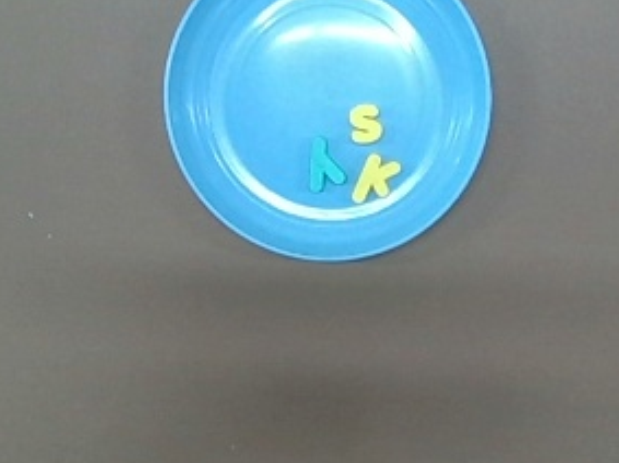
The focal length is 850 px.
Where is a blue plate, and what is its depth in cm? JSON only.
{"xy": [326, 77], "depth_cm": 52.7}
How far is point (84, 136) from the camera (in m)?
0.540
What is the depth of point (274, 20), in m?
0.523
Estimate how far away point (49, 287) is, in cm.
55.3
